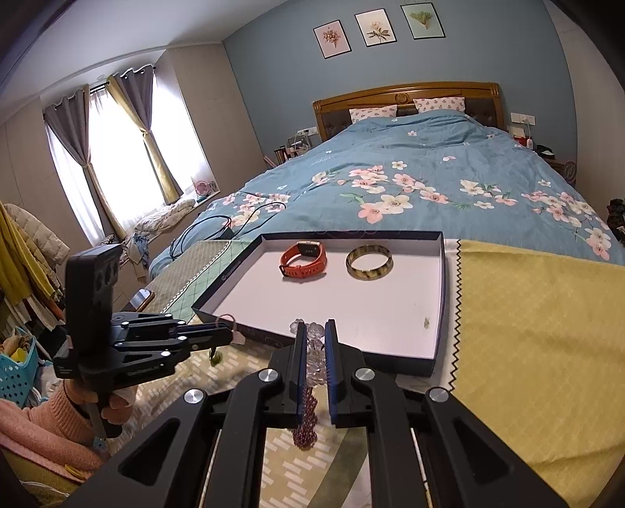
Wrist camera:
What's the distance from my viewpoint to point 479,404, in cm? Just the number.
13.5

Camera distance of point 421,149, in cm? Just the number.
104.6

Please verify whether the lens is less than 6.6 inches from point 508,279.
No.

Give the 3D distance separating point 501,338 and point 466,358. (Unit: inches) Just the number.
1.7

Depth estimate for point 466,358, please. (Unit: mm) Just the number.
172

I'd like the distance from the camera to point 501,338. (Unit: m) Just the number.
0.169

